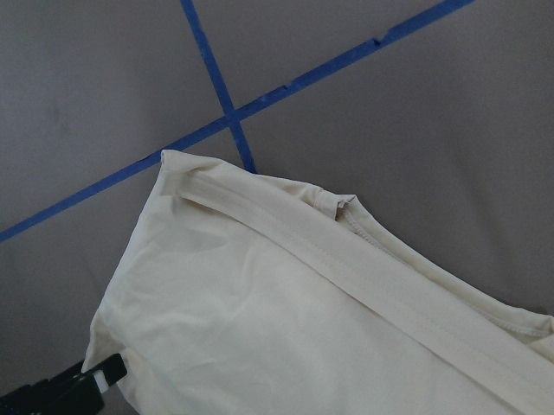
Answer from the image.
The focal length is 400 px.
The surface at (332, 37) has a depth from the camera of 0.30 meters.
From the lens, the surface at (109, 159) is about 0.38 meters away.
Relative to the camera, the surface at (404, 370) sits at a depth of 0.29 meters.
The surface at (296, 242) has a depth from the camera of 0.31 meters.
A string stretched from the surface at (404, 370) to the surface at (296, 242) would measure 0.12 meters.
